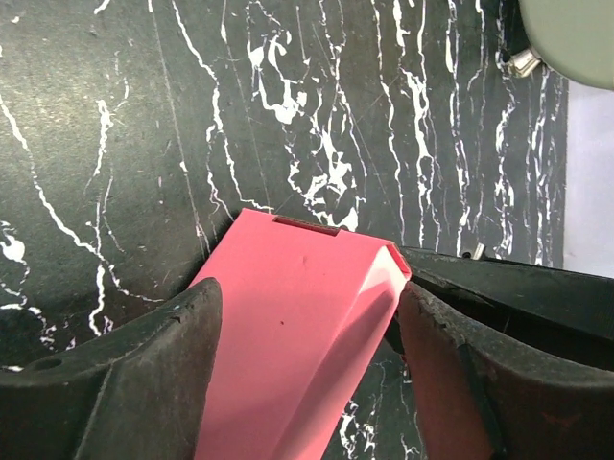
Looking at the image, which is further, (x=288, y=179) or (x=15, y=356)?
(x=288, y=179)

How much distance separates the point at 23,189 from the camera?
139 millimetres

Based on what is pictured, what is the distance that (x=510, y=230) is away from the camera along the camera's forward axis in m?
0.46

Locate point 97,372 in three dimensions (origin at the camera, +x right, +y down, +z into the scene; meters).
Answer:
(-0.033, 0.022, 0.065)

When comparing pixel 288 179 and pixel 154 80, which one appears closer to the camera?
pixel 154 80

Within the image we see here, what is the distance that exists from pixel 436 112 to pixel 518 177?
19.9 cm

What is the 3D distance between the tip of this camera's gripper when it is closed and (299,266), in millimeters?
9

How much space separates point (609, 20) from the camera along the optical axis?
0.33m

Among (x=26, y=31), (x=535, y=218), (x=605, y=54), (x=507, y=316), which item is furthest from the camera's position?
(x=535, y=218)

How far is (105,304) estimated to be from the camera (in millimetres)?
161

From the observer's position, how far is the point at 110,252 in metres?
0.16

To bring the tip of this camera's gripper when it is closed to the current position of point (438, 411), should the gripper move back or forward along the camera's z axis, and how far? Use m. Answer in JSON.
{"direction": "back", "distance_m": 0.051}

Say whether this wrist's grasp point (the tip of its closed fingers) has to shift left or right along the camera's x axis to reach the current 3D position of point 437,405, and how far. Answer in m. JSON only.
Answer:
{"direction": "right", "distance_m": 0.031}

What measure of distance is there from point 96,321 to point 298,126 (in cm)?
13.4

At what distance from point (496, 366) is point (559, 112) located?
1.966 ft

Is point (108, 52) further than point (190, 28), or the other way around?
point (190, 28)

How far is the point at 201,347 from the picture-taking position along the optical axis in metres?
0.12

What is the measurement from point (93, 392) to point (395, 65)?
271mm

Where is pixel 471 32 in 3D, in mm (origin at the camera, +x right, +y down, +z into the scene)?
(140, -168, 349)

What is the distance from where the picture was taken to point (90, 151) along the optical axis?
152mm

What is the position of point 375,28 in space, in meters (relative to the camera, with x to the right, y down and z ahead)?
(0.043, -0.126, 0.259)

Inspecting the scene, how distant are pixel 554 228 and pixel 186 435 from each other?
24.11 inches

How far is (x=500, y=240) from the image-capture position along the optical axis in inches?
17.42

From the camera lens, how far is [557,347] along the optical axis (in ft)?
0.50

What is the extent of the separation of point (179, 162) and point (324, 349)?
10.0 cm

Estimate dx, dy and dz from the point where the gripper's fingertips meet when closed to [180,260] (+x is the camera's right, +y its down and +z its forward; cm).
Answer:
(-5.5, -0.6, 3.3)

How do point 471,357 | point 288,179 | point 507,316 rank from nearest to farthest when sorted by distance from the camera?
1. point 471,357
2. point 507,316
3. point 288,179
